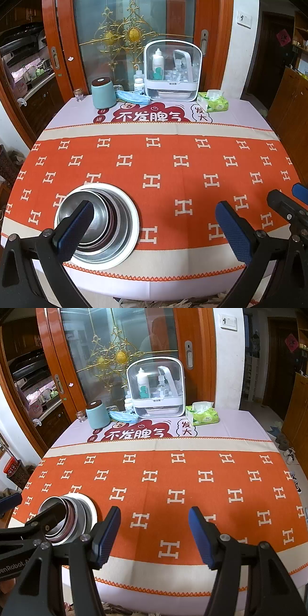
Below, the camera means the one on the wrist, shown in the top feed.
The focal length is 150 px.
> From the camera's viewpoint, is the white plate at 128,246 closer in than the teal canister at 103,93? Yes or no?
yes
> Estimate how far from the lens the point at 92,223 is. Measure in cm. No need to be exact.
approximately 24 centimetres
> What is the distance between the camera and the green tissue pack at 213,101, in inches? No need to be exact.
approximately 24 inches
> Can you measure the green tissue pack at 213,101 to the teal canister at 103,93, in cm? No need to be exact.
approximately 50 centimetres
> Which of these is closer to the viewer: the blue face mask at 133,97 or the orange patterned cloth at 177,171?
the orange patterned cloth
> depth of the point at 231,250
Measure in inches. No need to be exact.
approximately 10 inches
